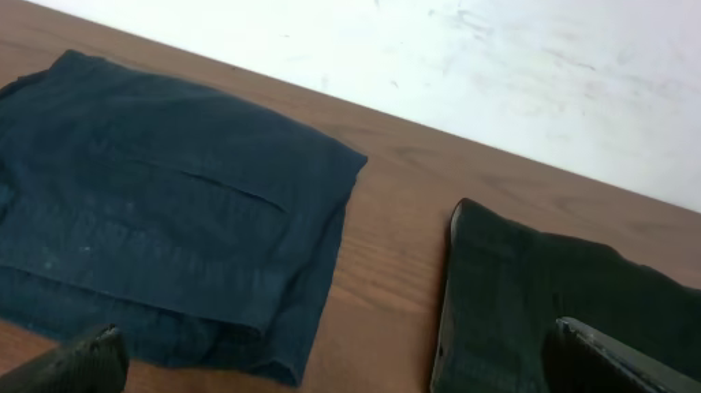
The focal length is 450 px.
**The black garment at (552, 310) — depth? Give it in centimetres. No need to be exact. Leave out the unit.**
35

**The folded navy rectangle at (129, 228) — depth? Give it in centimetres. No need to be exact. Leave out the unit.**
26

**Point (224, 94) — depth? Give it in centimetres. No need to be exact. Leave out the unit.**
40

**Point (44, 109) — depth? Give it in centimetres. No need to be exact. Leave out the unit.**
29

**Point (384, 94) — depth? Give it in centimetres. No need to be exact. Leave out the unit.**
59

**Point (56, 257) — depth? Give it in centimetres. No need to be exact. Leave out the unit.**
23

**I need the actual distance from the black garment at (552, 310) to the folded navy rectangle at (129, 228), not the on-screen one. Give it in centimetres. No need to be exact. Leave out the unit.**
31

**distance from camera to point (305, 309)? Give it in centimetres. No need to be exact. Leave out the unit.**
29

